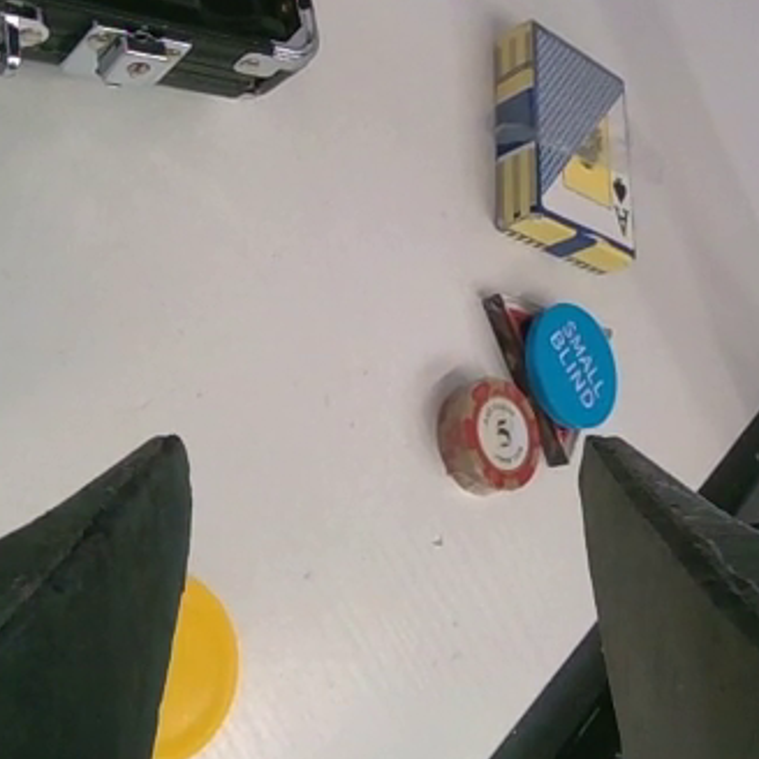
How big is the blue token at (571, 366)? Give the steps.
Real size: about 4.8 cm
Opposite edges: (571, 306), (571, 426)
Size in pixels = 426 - 306 = 120 px
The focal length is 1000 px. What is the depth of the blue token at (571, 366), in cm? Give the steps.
Distance from the camera = focal length * real size / size in pixels = 1000 * 4.8 / 120 = 40.0 cm
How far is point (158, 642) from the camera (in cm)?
12.5
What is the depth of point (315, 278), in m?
0.33
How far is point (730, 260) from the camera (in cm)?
52.9
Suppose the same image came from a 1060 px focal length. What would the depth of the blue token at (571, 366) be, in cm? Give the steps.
Distance from the camera = focal length * real size / size in pixels = 1060 * 4.8 / 120 = 42.4 cm
